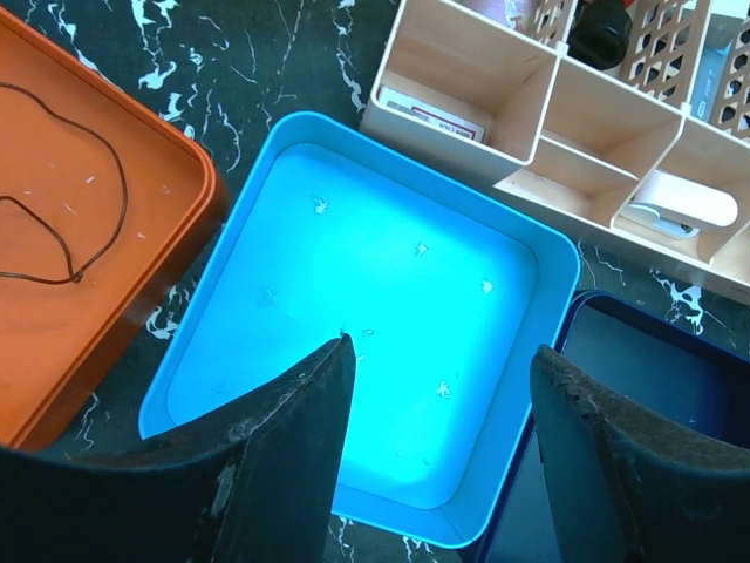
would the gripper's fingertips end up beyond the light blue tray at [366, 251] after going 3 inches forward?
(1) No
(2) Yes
(1)
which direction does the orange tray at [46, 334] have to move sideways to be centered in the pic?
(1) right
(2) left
(1)
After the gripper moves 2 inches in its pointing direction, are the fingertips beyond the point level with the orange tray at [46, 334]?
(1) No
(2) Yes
(1)
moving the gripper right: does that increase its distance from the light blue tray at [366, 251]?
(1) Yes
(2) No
(1)
